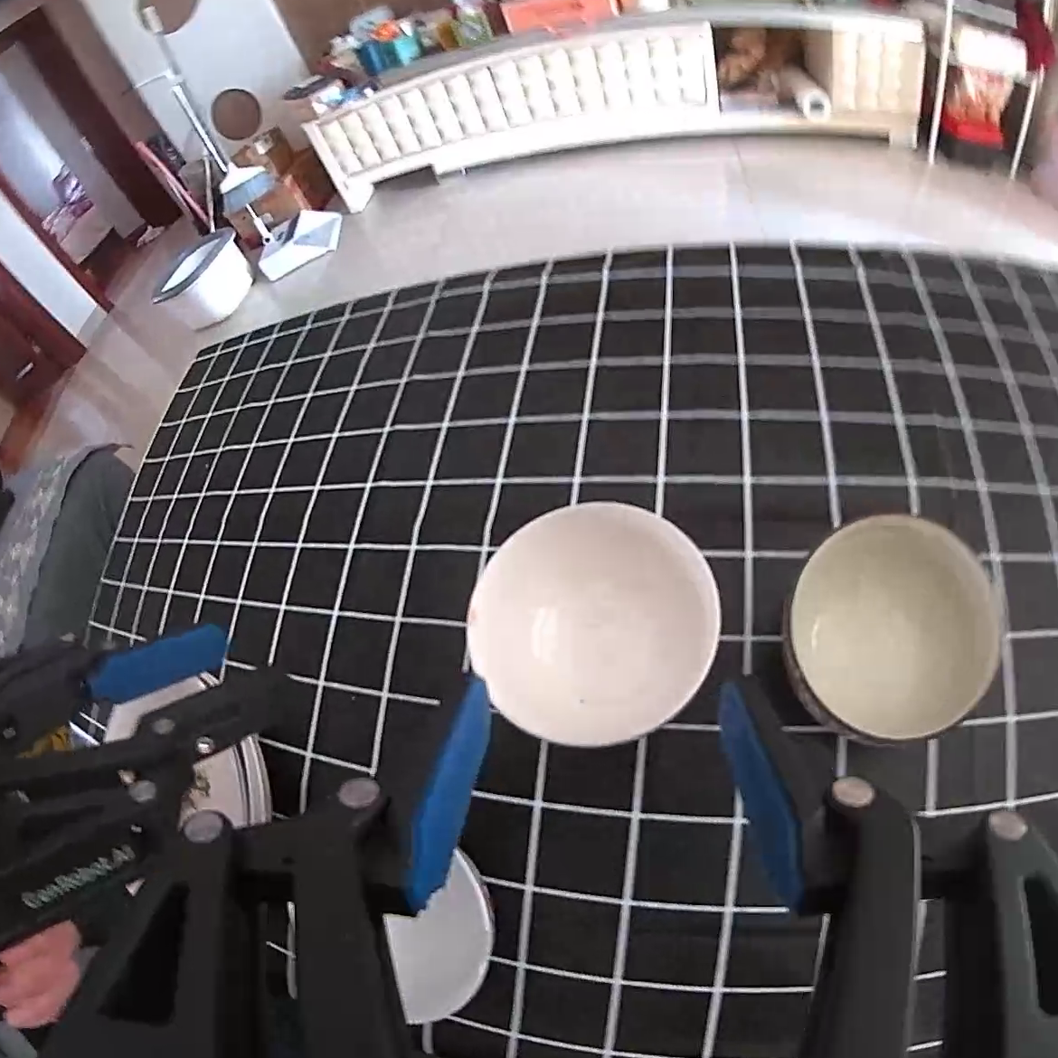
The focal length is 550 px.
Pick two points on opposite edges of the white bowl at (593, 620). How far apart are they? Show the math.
Actual span: about 11.2 cm
Opposite edges: (467, 623), (719, 623)
Span in pixels = 719 - 467 = 252 px
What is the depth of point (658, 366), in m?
0.36
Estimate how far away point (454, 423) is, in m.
0.37
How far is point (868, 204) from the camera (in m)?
1.02
